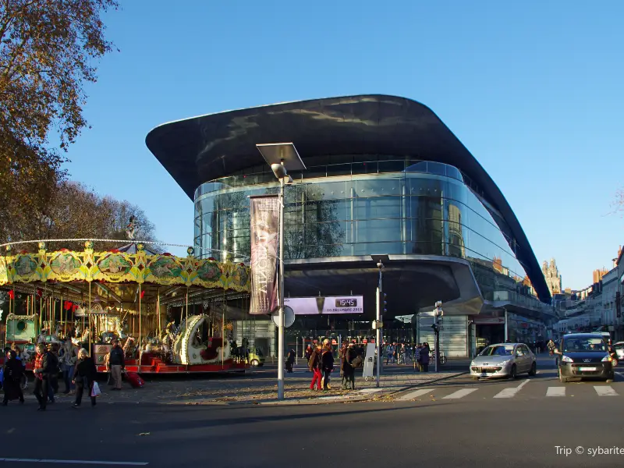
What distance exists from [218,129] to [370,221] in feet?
43.1

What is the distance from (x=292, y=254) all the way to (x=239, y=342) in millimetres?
10722

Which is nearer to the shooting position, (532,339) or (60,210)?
(60,210)

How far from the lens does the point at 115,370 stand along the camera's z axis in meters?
22.8

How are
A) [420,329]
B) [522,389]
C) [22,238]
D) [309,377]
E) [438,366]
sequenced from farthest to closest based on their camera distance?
1. [420,329]
2. [22,238]
3. [438,366]
4. [309,377]
5. [522,389]

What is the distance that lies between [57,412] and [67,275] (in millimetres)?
10283

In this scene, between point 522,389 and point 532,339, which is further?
point 532,339

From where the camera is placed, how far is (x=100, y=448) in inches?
401

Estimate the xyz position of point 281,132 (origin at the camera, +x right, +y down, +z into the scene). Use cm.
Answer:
(-221, -744, 4866)

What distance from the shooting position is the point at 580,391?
780 inches

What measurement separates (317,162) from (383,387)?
97.9 ft

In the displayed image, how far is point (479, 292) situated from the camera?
2014 inches

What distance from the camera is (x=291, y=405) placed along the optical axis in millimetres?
17868

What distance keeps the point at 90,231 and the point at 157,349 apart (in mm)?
21574

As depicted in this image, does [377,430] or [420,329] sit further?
[420,329]

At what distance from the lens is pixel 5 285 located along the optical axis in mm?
27246

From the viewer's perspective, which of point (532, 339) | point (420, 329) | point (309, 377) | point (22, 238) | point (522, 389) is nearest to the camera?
point (522, 389)

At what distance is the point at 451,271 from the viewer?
5028cm

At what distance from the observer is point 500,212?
71.5m

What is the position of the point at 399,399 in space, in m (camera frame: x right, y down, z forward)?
(2.53, 4.77, 19.09)

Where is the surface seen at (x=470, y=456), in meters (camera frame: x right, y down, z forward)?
(2.20, 3.08, 9.19)

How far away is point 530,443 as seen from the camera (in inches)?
403

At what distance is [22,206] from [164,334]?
1030 cm
